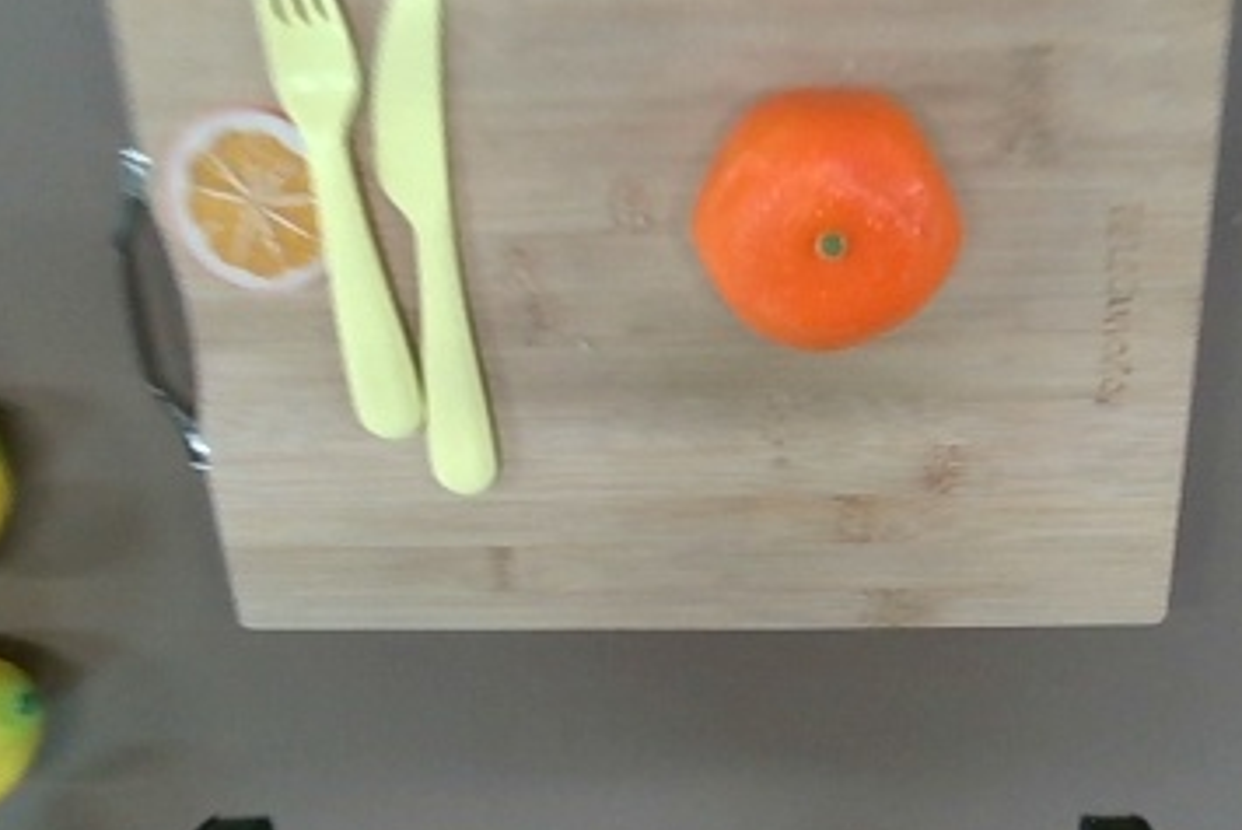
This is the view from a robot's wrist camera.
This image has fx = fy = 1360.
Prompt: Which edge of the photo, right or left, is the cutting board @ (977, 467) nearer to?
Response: right

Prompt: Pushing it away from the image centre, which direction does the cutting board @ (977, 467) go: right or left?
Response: right

